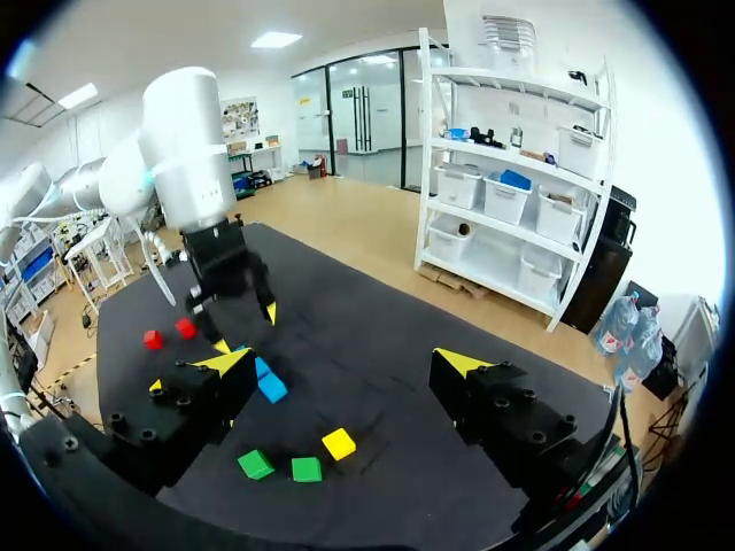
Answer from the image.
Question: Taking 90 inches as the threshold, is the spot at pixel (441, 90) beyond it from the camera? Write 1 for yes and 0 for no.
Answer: 0

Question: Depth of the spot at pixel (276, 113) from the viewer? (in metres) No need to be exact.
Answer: about 3.67 metres

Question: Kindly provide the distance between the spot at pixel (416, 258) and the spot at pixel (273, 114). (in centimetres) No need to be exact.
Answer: about 383 centimetres

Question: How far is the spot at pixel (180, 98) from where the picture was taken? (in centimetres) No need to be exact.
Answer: about 15 centimetres

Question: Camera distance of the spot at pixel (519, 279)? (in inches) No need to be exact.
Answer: about 50 inches

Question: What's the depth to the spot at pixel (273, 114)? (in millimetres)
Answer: about 3648 millimetres

